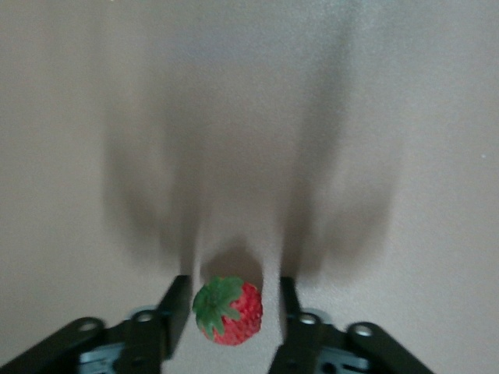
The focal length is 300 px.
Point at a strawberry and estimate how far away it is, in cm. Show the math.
Position in the image: (228, 308)
Edges: (193, 311), (262, 311)
Apparent size = 262 - 193 = 69 px
Actual size ~ 3.1 cm
Depth = focal length * actual size / apparent size = 300 * 3.1 / 69 = 13.5 cm
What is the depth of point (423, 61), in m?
0.13
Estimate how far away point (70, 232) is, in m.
0.16
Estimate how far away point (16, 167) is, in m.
0.16
